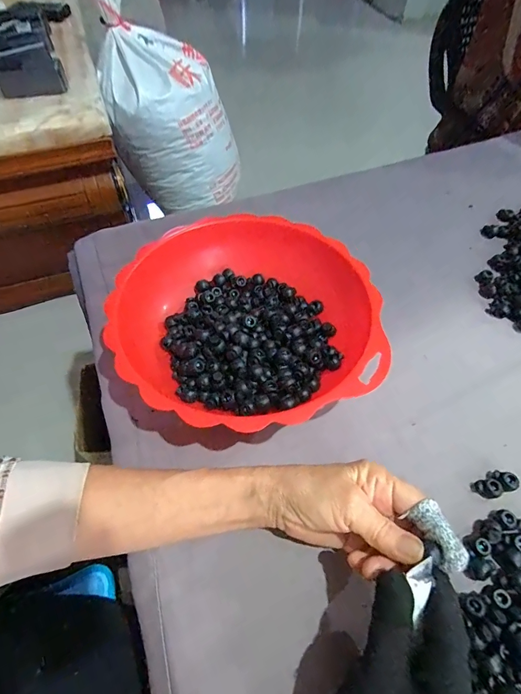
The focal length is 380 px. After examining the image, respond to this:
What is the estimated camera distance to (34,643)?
378mm

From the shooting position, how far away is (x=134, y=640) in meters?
0.387

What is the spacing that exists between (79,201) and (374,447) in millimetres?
965

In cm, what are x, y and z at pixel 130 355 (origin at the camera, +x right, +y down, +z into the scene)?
(-11.6, 0.7, 33.9)

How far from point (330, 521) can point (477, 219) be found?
483mm

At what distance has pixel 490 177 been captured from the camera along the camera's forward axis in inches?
23.74

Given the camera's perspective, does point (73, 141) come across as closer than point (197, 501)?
No

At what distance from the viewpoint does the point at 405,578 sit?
0.769ft

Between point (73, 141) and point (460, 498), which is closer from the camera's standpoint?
point (460, 498)

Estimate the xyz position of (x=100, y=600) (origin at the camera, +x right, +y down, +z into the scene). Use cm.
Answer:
(-17.7, 28.2, 41.7)

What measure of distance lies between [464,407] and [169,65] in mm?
1119

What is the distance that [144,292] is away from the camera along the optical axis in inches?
14.95

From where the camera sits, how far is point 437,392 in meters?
0.384

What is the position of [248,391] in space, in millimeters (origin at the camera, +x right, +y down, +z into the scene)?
(-10, 40, 339)

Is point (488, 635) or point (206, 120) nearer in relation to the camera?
point (488, 635)

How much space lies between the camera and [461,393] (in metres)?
0.385

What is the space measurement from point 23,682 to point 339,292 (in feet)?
1.578

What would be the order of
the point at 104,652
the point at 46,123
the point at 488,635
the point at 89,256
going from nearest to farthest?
1. the point at 488,635
2. the point at 104,652
3. the point at 89,256
4. the point at 46,123

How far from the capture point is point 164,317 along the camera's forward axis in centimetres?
39.7

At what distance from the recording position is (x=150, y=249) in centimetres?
39.2

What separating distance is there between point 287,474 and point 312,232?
0.257 metres

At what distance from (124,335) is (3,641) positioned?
33.8cm

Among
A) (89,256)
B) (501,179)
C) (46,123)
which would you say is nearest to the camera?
(89,256)
